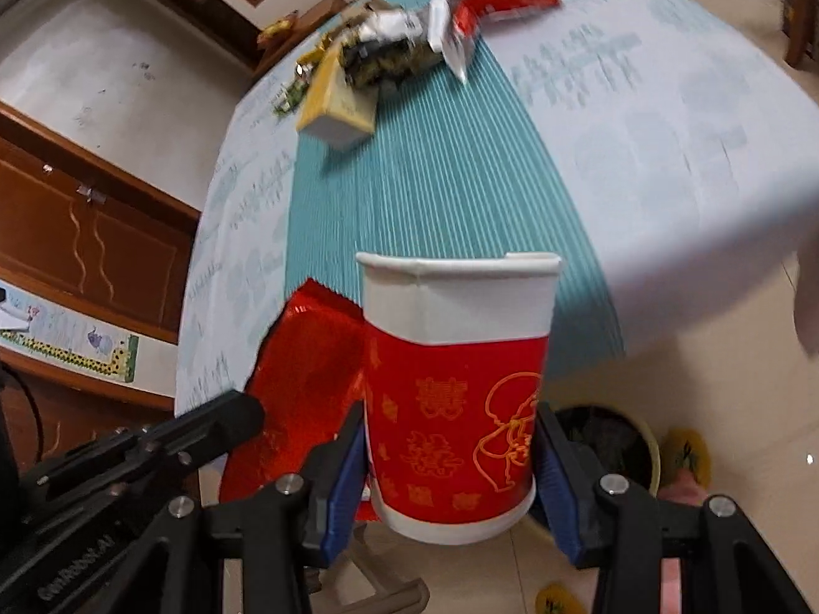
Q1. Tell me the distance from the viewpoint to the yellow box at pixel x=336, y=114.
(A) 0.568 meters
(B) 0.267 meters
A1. (B) 0.267 meters

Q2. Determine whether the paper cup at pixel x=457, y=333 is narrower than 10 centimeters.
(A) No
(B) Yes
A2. (B) Yes

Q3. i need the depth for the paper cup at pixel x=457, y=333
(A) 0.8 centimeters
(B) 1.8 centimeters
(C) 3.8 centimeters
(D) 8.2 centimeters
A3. (D) 8.2 centimeters

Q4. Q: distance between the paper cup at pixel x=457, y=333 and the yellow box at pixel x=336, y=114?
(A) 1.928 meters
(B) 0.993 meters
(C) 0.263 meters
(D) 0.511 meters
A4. (C) 0.263 meters

